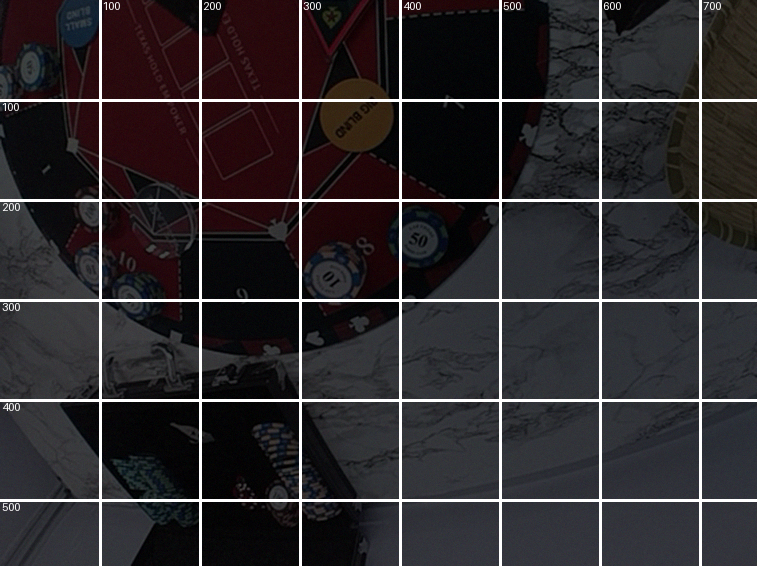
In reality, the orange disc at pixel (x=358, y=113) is 1.9in wide.
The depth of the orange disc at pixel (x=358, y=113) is 11.2in.
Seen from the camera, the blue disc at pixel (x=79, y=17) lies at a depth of 10.2in.
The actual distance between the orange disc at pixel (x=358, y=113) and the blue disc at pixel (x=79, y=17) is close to 9.7in.
